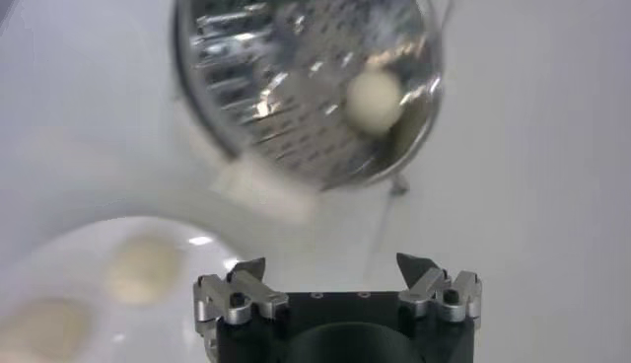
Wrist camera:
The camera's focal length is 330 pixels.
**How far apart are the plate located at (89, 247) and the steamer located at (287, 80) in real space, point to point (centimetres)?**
30.2

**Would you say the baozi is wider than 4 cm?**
yes

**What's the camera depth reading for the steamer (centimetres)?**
36.9

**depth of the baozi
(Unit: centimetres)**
39.9

